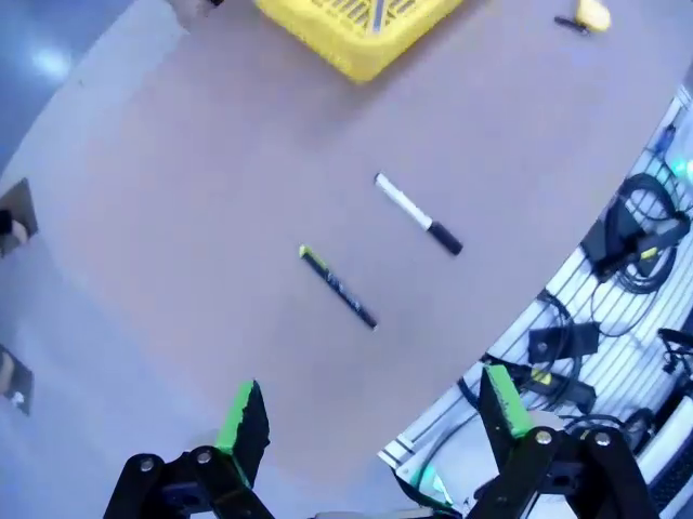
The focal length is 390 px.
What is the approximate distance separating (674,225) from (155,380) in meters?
0.992

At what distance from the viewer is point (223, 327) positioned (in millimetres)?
475

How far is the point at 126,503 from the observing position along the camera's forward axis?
3.08 inches

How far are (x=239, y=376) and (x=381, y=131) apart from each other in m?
0.357

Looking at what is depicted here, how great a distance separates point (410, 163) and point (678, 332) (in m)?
0.554

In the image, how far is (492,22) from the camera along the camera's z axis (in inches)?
17.71

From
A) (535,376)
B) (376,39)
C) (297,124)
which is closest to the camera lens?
(376,39)

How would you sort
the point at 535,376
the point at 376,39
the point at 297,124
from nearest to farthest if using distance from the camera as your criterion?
the point at 376,39 → the point at 297,124 → the point at 535,376

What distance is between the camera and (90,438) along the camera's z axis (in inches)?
24.26

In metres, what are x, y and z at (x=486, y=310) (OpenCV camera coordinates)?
(0.180, 0.061, 0.472)

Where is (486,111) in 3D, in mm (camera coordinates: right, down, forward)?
(184, -195, 458)

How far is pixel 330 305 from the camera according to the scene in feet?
1.552

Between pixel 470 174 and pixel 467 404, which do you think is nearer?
pixel 470 174

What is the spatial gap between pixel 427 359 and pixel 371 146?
273 millimetres

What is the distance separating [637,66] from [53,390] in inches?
47.96

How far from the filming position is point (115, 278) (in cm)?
47.5

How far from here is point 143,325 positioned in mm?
479

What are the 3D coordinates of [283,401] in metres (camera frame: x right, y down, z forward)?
(-0.079, 0.179, 0.480)

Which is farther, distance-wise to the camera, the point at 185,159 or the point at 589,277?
the point at 589,277

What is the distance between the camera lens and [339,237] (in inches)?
18.45

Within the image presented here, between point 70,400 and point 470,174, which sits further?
point 70,400

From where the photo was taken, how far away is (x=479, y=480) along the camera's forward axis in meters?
0.521

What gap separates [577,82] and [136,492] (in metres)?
0.630
